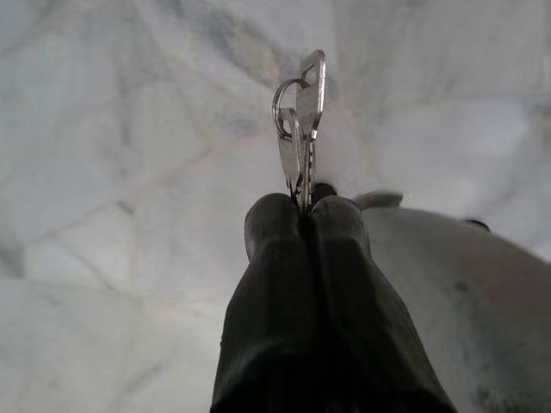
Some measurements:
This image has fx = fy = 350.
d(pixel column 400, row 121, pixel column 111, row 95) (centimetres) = 53.7
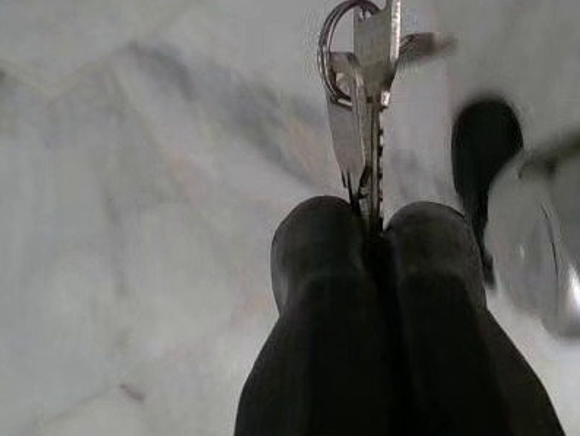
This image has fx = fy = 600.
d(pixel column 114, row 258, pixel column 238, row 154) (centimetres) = 19.2
